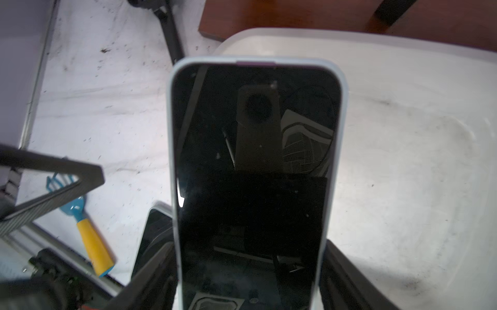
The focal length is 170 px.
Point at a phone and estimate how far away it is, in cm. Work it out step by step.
Location: (235, 213)
Edge pixels: (172, 183), (334, 183)
Span in pixels = 334 − 172 = 162 px
Actual span ≈ 7.6 cm
Distance = focal length × actual span ÷ span in pixels = 170 × 7.6 ÷ 162 = 8.0 cm
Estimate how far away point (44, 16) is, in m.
0.335
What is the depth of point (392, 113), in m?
0.222
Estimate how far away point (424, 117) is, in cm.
21.6
